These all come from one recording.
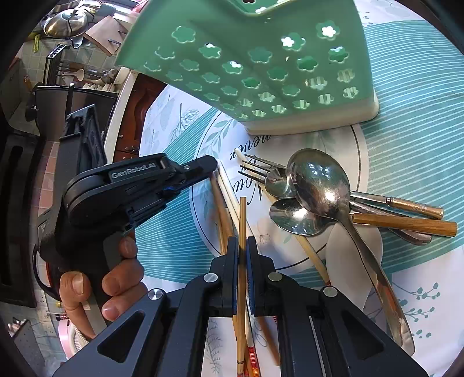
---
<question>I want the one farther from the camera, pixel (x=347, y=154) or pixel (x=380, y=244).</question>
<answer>pixel (x=347, y=154)</answer>
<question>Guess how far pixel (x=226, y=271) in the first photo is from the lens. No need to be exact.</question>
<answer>9 centimetres</answer>
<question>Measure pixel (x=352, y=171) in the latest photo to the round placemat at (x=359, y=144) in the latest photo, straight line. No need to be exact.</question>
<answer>2 centimetres</answer>
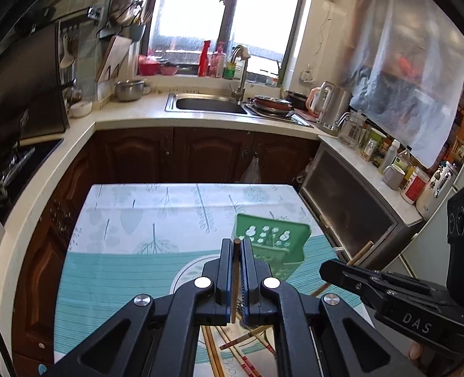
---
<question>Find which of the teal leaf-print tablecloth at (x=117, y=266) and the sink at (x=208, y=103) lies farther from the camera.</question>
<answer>the sink</answer>
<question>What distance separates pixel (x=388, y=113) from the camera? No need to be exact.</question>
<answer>74 centimetres</answer>
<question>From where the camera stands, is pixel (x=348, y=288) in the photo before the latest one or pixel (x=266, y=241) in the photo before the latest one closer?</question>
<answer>pixel (x=348, y=288) in the photo before the latest one</answer>
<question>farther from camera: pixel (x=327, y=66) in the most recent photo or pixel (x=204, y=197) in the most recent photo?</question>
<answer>pixel (x=327, y=66) in the most recent photo</answer>
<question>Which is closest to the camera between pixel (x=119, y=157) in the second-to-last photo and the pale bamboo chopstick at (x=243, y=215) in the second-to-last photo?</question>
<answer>the pale bamboo chopstick at (x=243, y=215) in the second-to-last photo</answer>
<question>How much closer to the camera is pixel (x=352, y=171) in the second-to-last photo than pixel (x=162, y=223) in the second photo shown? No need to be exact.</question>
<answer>32 centimetres</answer>
